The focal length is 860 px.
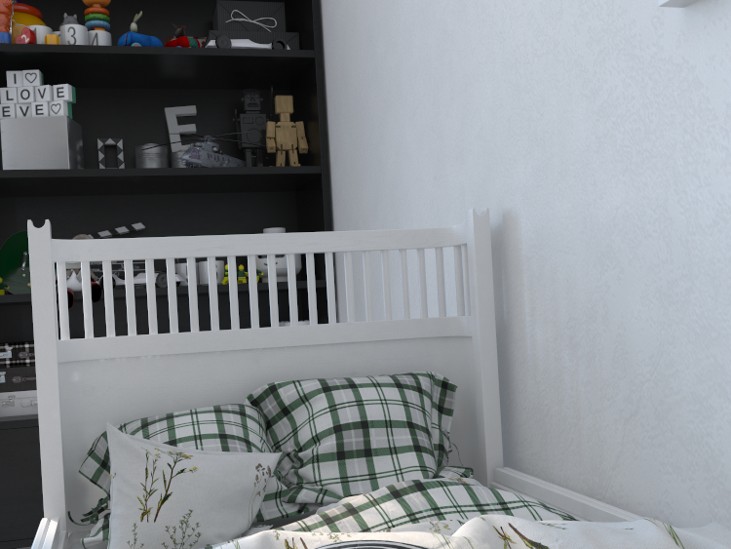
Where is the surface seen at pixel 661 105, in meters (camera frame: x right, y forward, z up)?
(0.32, 0.95, 0.18)

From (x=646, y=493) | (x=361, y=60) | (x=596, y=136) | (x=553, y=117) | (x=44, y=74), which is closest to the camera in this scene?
(x=646, y=493)

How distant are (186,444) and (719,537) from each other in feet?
2.14

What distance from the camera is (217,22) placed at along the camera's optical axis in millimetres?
2443

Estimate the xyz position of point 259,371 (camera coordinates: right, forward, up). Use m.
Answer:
(-0.16, 1.32, -0.15)

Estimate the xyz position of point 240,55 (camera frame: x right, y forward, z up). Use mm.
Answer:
(-324, 2249, 566)

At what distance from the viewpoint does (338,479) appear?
1.15m

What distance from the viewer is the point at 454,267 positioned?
151 cm

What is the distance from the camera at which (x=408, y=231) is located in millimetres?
1402

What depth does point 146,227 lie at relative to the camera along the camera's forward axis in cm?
248

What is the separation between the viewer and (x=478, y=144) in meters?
1.40

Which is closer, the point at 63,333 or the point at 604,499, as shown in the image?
the point at 604,499

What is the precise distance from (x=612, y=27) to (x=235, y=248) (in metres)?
0.62

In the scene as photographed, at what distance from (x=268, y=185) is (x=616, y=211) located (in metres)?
1.55

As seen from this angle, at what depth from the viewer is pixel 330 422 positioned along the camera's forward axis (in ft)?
3.91

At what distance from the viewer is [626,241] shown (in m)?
1.02

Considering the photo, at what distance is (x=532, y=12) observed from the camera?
3.98ft

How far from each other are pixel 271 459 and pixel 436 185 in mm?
673

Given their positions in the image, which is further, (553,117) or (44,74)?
(44,74)

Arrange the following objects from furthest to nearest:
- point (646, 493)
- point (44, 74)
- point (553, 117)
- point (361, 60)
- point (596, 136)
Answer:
point (44, 74), point (361, 60), point (553, 117), point (596, 136), point (646, 493)

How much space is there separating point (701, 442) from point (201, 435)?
2.01ft

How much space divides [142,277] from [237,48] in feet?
2.14
